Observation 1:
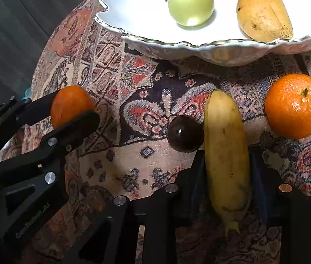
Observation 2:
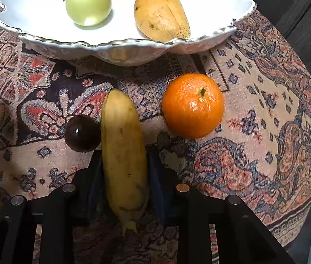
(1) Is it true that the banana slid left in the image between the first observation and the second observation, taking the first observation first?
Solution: yes
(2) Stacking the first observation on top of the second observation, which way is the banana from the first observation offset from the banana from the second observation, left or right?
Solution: right
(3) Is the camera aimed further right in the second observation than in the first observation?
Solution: yes
